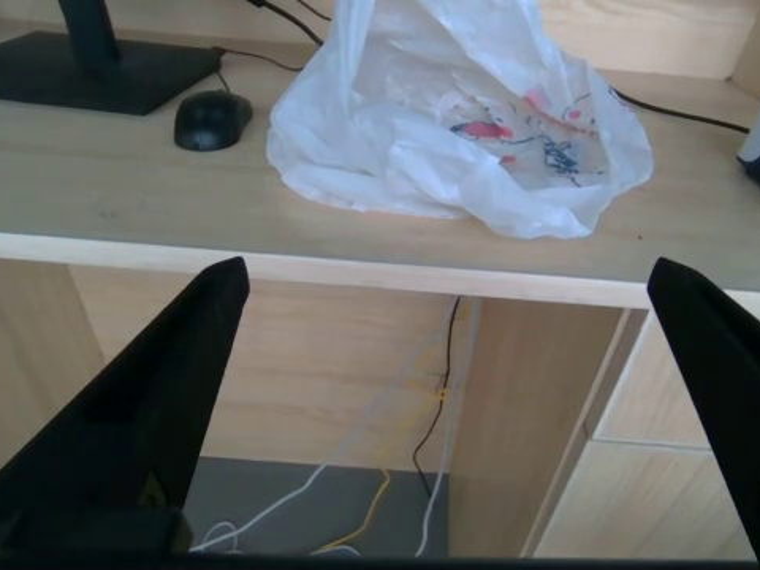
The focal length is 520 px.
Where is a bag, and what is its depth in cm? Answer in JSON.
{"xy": [447, 110], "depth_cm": 50.0}
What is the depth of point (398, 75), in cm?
53.6
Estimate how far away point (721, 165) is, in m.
0.457
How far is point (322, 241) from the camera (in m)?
0.313
